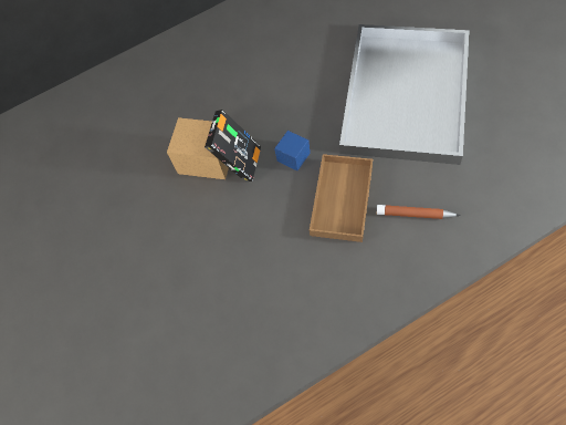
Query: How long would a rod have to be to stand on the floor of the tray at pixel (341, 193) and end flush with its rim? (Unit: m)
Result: 0.02
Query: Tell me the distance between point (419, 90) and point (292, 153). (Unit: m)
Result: 0.31
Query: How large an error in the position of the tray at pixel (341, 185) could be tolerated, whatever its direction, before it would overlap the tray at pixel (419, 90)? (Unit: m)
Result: 0.02
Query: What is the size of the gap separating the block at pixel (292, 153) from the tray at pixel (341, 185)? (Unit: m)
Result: 0.03
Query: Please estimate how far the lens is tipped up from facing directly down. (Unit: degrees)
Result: 28
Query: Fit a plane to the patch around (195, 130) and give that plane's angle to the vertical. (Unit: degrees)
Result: 90
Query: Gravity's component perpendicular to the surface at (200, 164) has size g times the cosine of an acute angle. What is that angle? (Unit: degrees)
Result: 90
